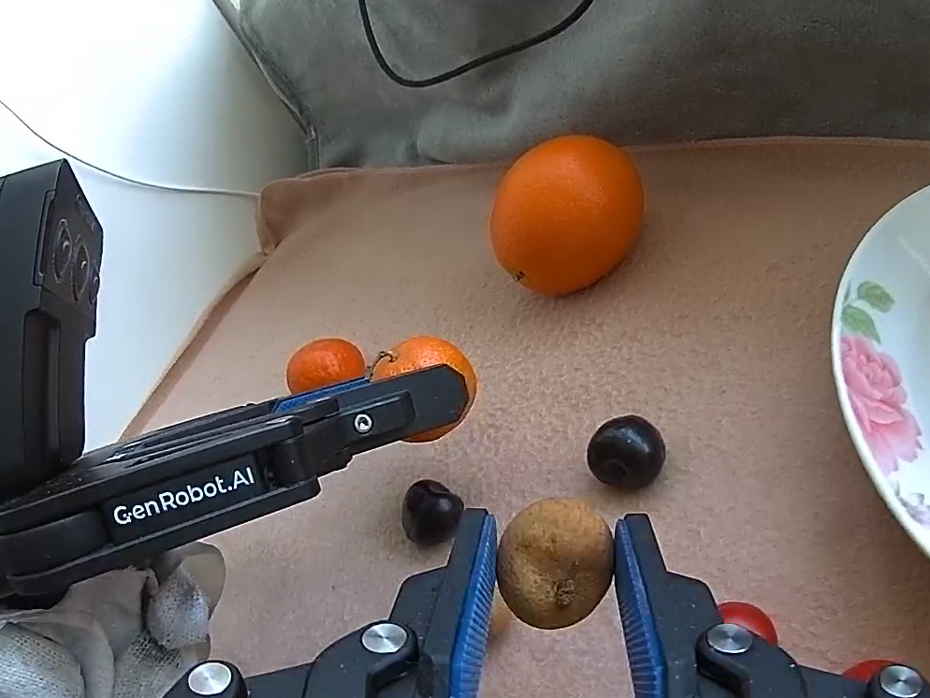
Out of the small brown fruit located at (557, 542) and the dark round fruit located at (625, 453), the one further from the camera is the dark round fruit.
